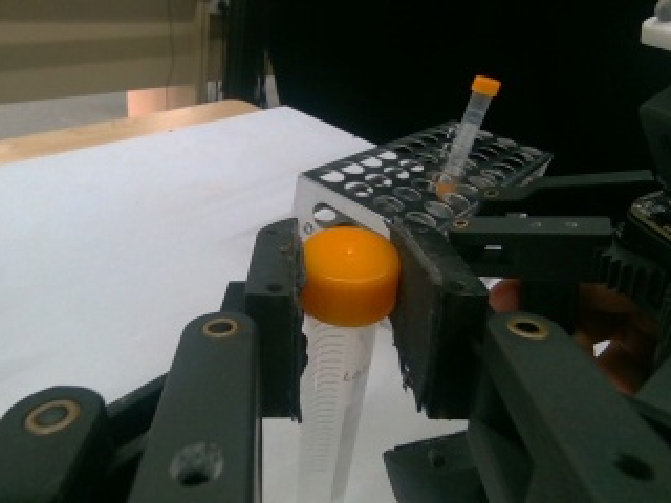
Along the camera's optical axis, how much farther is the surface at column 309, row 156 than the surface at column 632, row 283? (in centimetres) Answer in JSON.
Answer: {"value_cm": 37.4}
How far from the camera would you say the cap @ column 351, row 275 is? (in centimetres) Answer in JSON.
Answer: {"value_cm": 8.9}
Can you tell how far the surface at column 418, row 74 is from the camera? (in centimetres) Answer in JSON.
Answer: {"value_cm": 113.4}
